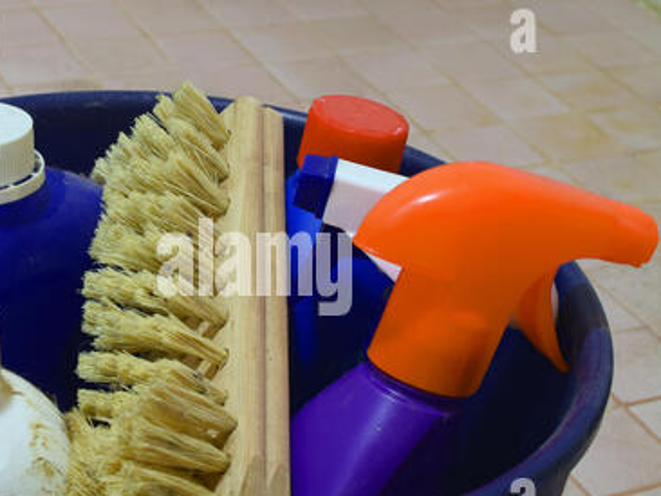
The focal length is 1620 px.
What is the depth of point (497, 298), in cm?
68.4
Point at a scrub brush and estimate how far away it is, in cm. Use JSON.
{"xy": [183, 343], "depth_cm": 70.3}
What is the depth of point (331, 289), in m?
0.78
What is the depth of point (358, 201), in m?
0.71
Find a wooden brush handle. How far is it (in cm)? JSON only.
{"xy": [244, 329], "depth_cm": 70.8}
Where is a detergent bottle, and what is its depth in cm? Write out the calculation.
Location: (336, 253)
Endpoints: (297, 397), (358, 98)
Apparent size = sqrt((358 - 297)^2 + (397 - 98)^2) = 305 px
Actual size ≈ 14.7 cm
Distance = focal length * actual size / apparent size = 1620 * 14.7 / 305 = 78.1 cm
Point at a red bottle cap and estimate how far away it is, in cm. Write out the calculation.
Location: (354, 132)
Endpoints: (306, 123), (405, 141)
Apparent size = sqrt((405 - 306)^2 + (141 - 123)^2) = 101 px
Actual size ≈ 4.9 cm
Distance = focal length * actual size / apparent size = 1620 * 4.9 / 101 = 78.6 cm
